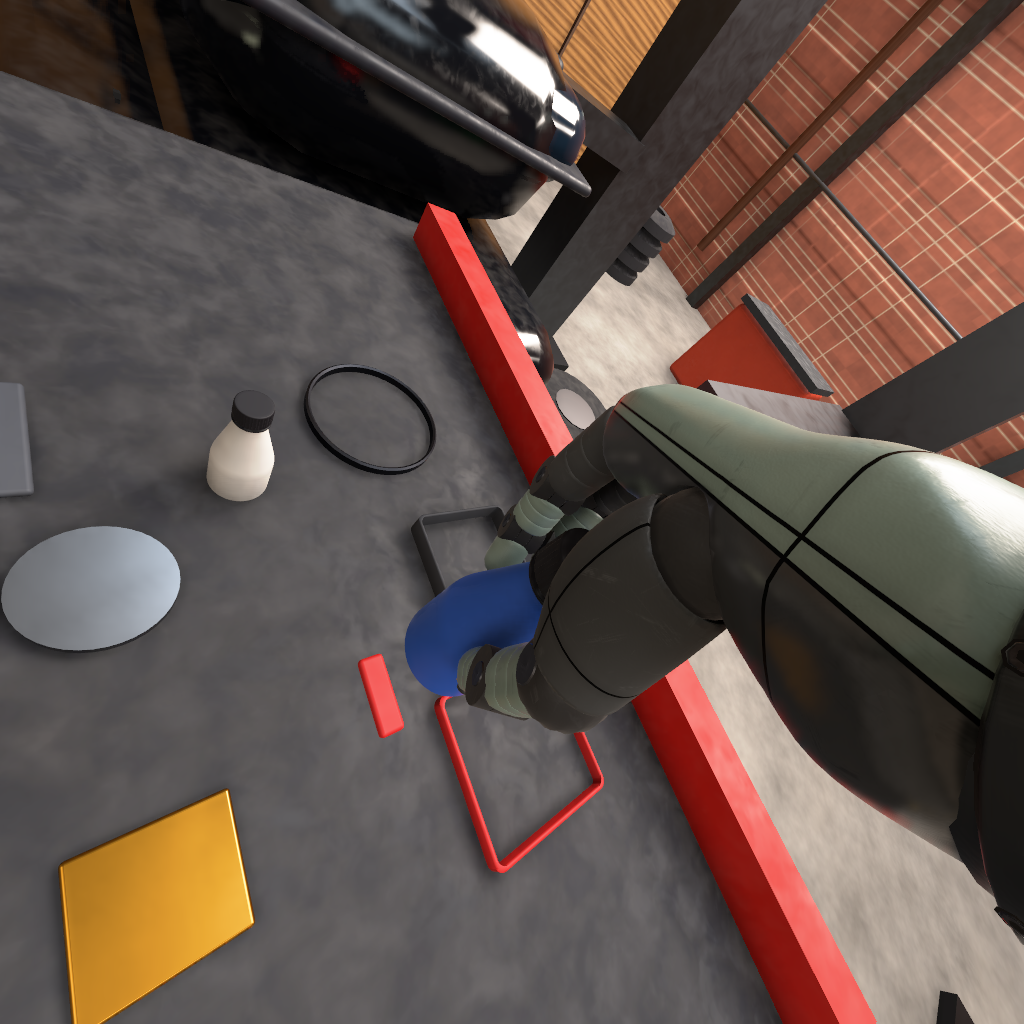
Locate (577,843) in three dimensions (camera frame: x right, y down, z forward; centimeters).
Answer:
(6.8, 34.5, 46.0)

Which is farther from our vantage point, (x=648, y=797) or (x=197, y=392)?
(x=648, y=797)

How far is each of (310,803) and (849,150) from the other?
232.02 inches

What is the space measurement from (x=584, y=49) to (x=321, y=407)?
4.973m

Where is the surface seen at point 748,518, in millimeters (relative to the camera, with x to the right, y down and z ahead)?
(40, 1, 75)

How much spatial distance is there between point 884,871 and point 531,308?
2.953m

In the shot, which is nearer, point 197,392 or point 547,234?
point 197,392

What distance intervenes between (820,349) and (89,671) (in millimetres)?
5542

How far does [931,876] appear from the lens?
2.273m

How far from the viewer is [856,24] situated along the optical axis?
3919 millimetres

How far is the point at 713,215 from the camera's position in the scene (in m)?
4.966

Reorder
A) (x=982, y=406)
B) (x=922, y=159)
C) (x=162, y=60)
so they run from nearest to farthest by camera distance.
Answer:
(x=162, y=60)
(x=982, y=406)
(x=922, y=159)

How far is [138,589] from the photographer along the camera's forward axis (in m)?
0.352

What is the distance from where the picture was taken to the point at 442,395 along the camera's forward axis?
68.0 centimetres

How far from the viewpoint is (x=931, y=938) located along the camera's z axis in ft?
6.669

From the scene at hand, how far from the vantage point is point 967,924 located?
7.369 feet

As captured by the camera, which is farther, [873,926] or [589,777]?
[873,926]

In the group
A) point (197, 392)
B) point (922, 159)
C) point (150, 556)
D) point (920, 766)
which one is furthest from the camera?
point (922, 159)

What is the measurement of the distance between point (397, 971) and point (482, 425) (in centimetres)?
60.7

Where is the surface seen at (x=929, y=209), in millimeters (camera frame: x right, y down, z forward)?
(3506, -2541, 3715)

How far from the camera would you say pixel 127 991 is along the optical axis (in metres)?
0.260

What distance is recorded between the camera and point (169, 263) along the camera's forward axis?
52.2 centimetres

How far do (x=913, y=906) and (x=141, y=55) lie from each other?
13.215 feet
